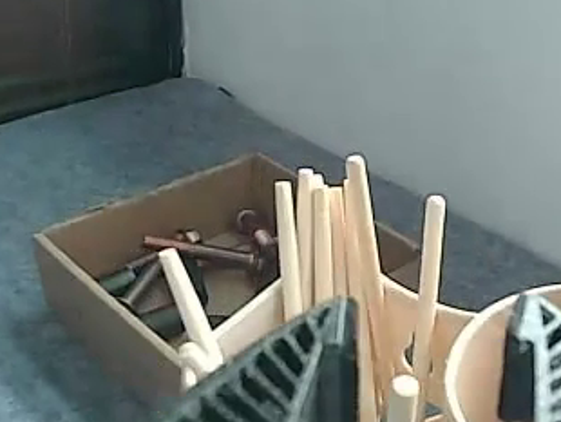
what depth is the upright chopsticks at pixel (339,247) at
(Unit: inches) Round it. 10in
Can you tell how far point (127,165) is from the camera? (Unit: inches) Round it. 25in
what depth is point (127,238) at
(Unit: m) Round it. 0.50m
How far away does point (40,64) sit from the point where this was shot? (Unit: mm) 720mm
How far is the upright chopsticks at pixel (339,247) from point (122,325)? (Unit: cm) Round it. 19cm
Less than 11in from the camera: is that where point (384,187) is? No
